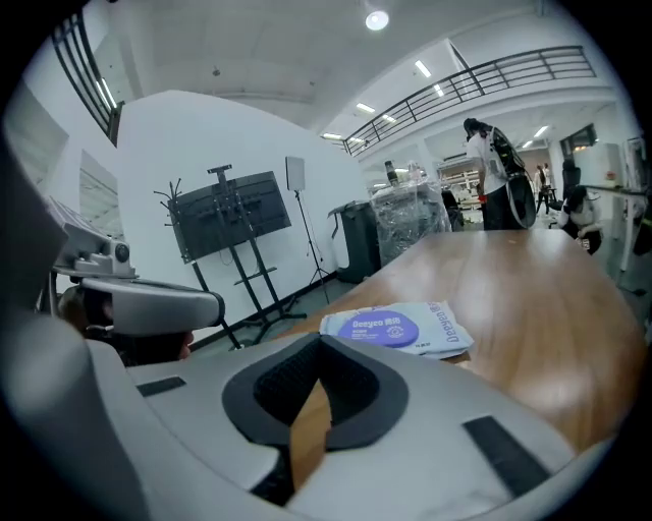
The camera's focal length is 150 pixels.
The depth of the point at (299, 320) is 5.1 ft.
Between the pack at (397, 329) and the point at (217, 255), the nearer to the camera turns out to be the pack at (397, 329).
The estimated distance from the point at (216, 255) to the pack at (397, 329) is 5.8 ft.
